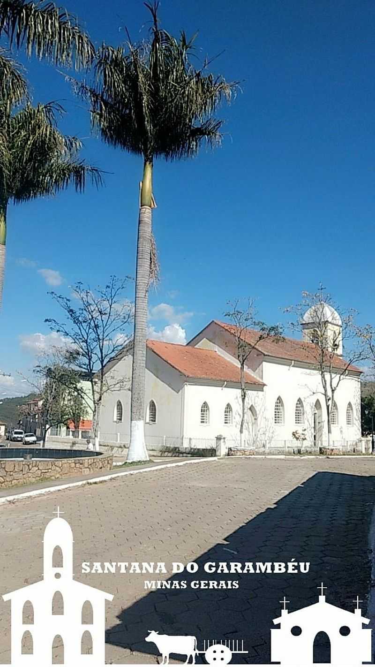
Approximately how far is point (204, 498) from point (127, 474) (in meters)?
4.23

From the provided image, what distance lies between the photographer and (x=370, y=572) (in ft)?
18.8

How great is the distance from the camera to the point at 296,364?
1592 inches

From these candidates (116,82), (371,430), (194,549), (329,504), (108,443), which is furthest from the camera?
(371,430)

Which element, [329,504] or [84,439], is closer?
[329,504]

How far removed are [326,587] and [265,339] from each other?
34963 mm

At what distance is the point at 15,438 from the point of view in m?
60.8

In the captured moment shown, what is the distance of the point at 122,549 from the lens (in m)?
6.59

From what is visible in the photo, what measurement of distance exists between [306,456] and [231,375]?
10302mm

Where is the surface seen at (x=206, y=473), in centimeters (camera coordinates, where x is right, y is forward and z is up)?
(59, 1603, -433)

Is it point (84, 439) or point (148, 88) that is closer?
point (148, 88)

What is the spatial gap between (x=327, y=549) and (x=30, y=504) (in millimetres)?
6015

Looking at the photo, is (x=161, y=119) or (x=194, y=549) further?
(x=161, y=119)

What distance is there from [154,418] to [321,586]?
2932cm

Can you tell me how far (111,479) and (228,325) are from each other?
26.0m

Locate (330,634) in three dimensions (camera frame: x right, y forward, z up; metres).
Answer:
(1.00, 3.62, -2.10)

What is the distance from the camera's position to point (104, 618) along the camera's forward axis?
4.21 metres

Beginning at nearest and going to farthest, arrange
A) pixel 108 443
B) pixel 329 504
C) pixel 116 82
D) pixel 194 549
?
1. pixel 194 549
2. pixel 329 504
3. pixel 116 82
4. pixel 108 443

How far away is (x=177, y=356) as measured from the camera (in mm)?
35344

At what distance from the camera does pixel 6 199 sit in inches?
578

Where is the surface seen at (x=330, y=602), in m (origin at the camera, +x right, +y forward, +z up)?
(1.32, 4.80, -2.49)

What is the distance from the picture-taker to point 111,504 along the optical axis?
10148mm

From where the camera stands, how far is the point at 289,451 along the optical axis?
32.4m
